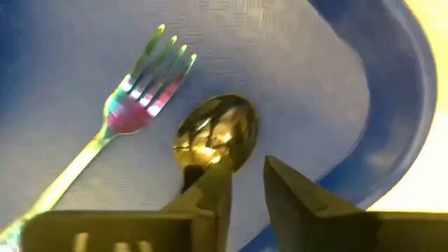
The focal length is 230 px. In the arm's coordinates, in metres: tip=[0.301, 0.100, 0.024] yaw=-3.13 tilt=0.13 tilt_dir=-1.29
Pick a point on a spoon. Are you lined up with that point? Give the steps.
Spoon: pixel (213, 133)
Spot straight below the gripper: (245, 150)
Gap right in the image: about -0.018 m
Gap up in the image: about 0.011 m
Image right, in the arm's axes = (cos(yaw), sin(yaw)) = (cos(-3.13), sin(-3.13)) = (-1.000, -0.012)
Image up, in the arm's axes = (-sin(yaw), cos(yaw)) = (0.012, -1.000)
Move = gap right * image right + gap up * image up = -0.018 * (-1.000, -0.012) + 0.011 * (0.012, -1.000) = (0.018, -0.011) m
New position = tip + move = (0.301, 0.100) + (0.018, -0.011) = (0.319, 0.089) m
Length of the move = sqrt(0.018^2 + (-0.011)^2) = 0.021 m
Lined up (within 0.02 m)? 0.021 >= 0.02, so no
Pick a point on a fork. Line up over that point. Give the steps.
Fork: pixel (140, 91)
Spot straight below the gripper: (245, 150)
Gap right in the image: about -0.062 m
Gap up in the image: about 0.033 m
Image right, in the arm's axes = (cos(yaw), sin(yaw)) = (cos(-3.13), sin(-3.13)) = (-1.000, -0.012)
Image up, in the arm's axes = (-sin(yaw), cos(yaw)) = (0.012, -1.000)
Move = gap right * image right + gap up * image up = -0.062 * (-1.000, -0.012) + 0.033 * (0.012, -1.000) = (0.062, -0.032) m
New position = tip + move = (0.301, 0.100) + (0.062, -0.032) = (0.363, 0.068) m
Length of the move = sqrt(0.062^2 + (-0.032)^2) = 0.070 m
Already lined up (within 0.02 m)? 0.070 >= 0.02, so no
